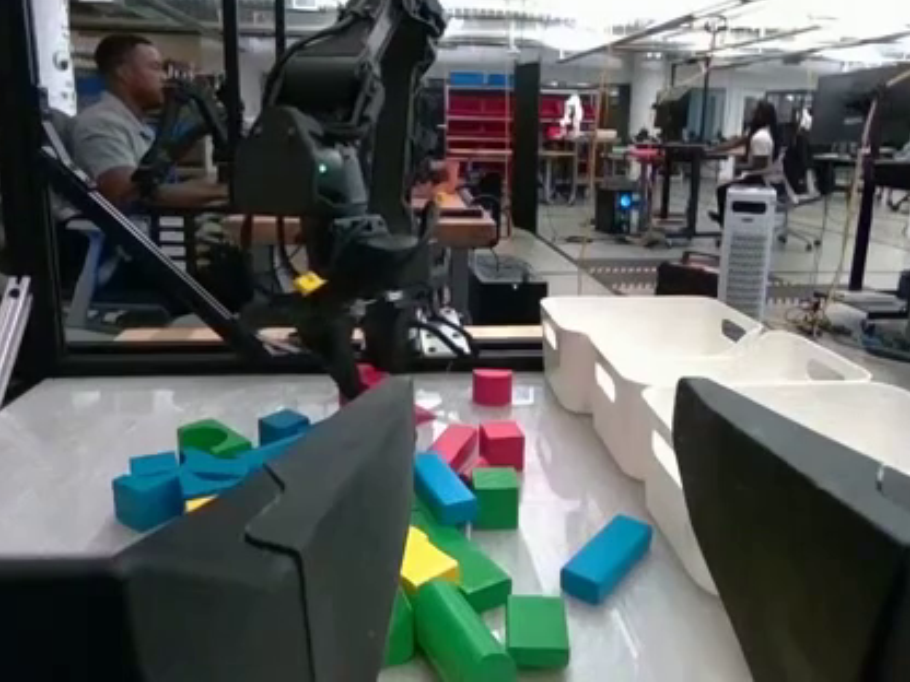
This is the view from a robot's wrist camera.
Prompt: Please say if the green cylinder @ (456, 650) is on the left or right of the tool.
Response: left

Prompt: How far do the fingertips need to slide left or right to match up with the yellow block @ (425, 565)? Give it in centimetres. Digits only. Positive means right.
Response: -4

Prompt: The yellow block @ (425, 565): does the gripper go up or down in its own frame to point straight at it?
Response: down

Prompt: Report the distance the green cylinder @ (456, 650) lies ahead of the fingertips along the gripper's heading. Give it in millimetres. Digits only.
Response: 149

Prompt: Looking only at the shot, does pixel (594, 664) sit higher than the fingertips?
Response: no

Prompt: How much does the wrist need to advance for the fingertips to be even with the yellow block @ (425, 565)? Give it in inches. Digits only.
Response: 8

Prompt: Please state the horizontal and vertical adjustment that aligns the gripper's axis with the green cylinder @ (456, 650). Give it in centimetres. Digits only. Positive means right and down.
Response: [-2, 21]

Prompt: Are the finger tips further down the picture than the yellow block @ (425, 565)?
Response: no

